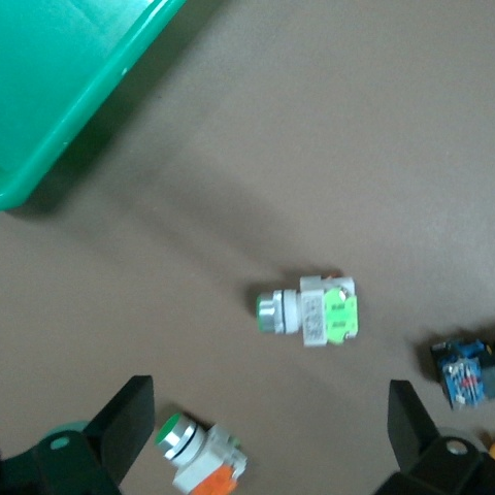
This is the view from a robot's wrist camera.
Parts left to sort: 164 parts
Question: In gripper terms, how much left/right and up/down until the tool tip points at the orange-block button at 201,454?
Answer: Left: 5.5cm; down: 8.5cm

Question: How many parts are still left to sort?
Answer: 164 parts

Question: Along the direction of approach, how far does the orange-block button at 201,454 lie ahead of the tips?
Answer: 10.0cm

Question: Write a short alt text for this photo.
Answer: A gripper's black fingers reach over a plain surface with small push-button switches and part of a plastic bin in view.

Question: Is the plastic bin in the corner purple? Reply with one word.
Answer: Green

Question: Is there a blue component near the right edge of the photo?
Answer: Yes, a small blue component is near the right edge.

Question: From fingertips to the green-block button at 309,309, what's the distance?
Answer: 8.6cm

